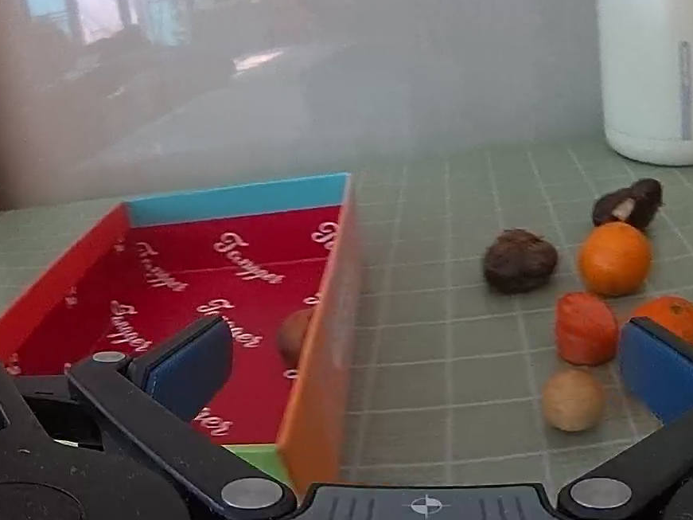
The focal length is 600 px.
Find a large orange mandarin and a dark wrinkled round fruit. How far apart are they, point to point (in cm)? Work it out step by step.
Large orange mandarin: at (615, 259), depth ~ 27.8 cm
Dark wrinkled round fruit: at (517, 262), depth ~ 30.0 cm
Difference in the image plane ~ 4.5 cm
Depth difference = 30.0 - 27.8 = 2.2 cm
Straight-line distance = sqrt(difference in the image plane**2 + depth difference**2) = sqrt(4.5**2 + 2.2**2) = 5.0 cm
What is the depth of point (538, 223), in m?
0.382
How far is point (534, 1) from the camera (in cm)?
51.4
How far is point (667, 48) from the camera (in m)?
0.401
